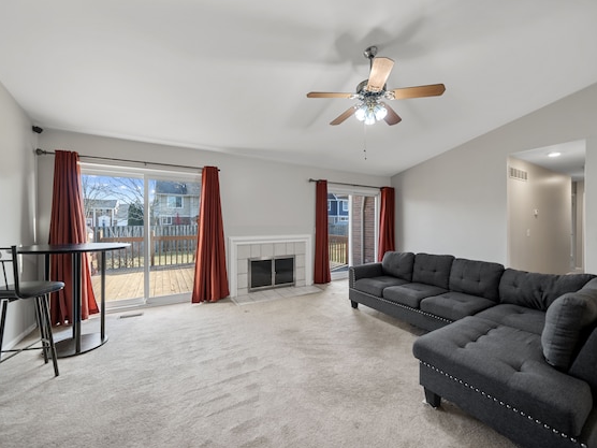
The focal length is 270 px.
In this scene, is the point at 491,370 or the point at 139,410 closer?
the point at 491,370

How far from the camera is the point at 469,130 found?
4.26 meters

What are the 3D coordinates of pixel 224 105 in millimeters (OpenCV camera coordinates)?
(-819, -1343, 3148)

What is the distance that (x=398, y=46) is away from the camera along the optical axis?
244 cm

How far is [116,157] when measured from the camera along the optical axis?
3788 millimetres

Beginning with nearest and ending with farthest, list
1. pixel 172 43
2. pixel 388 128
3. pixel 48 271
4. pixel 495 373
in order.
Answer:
1. pixel 495 373
2. pixel 172 43
3. pixel 48 271
4. pixel 388 128

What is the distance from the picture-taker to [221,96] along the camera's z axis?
2.98m

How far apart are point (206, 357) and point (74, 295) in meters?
1.42

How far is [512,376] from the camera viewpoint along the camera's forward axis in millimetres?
1371

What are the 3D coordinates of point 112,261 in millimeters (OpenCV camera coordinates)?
(-2655, 545, 4071)

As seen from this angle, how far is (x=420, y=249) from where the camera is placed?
5589 mm

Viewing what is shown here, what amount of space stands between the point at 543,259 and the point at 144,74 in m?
6.87

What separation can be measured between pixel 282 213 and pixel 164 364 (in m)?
3.04

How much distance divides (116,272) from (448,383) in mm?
4370

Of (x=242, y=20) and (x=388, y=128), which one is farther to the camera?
(x=388, y=128)

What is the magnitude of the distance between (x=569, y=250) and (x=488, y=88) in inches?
201

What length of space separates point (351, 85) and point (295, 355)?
2.85 meters

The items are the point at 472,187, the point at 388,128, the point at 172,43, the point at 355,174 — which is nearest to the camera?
the point at 172,43

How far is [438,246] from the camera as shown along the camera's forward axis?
5.21 m

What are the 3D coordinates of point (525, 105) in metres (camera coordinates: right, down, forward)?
(3.27, -1.69, 3.66)

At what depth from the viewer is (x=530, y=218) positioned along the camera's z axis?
463 centimetres

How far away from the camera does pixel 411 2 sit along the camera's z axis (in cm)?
202

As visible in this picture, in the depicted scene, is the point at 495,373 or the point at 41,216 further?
the point at 41,216
